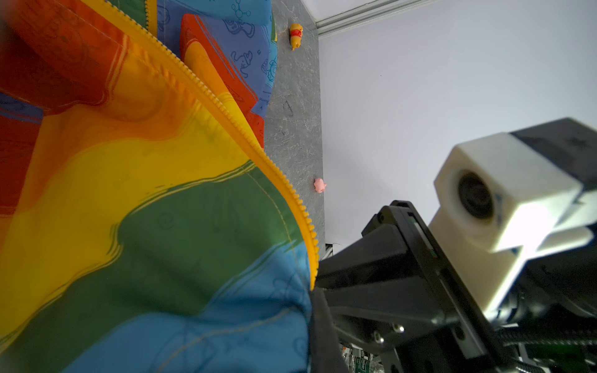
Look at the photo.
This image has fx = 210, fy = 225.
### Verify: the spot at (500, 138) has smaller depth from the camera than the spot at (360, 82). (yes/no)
Yes.

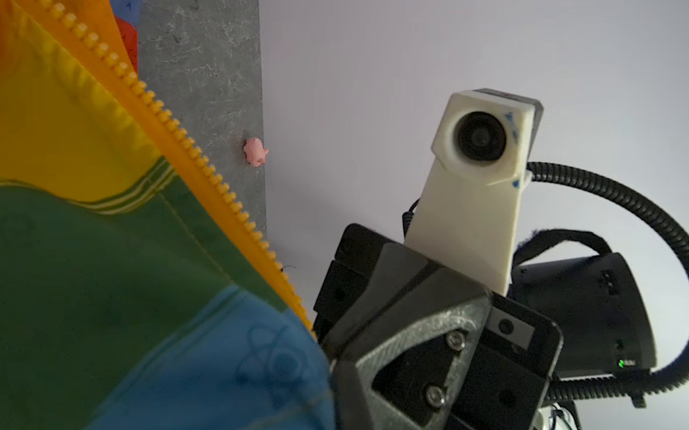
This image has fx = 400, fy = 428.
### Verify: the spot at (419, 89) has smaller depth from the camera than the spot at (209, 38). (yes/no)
No.

